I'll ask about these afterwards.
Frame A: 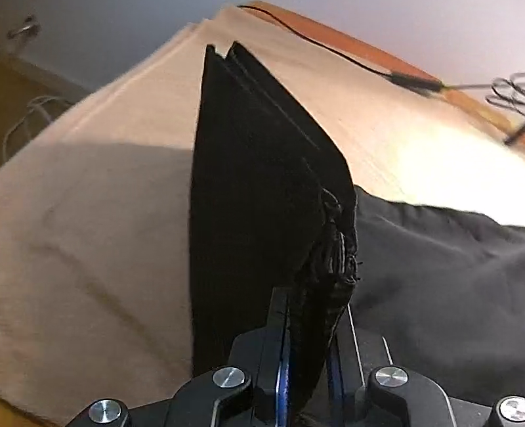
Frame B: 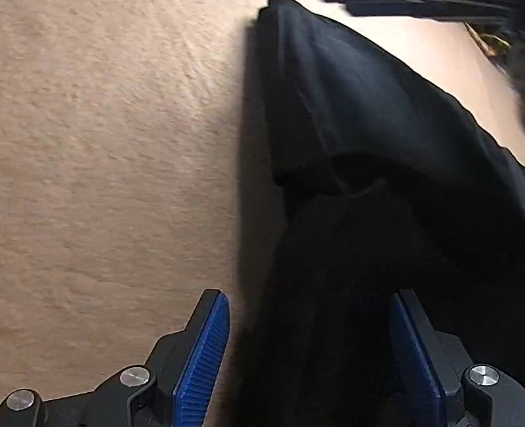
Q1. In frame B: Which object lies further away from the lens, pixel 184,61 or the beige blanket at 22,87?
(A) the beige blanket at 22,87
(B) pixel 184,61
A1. (B)

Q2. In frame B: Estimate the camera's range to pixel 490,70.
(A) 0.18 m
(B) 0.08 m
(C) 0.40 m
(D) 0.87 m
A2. (C)

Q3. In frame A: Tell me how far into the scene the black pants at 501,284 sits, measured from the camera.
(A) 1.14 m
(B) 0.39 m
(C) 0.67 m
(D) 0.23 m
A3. (D)

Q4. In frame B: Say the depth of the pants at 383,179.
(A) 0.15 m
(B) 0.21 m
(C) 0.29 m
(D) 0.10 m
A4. (A)

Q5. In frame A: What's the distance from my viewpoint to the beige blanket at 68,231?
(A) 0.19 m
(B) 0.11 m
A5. (A)

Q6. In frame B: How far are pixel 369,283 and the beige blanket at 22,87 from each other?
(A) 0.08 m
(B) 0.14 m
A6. (B)

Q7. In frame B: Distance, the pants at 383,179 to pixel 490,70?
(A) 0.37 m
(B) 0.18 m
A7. (A)

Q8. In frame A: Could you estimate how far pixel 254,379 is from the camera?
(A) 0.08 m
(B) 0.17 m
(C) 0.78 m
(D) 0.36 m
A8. (A)

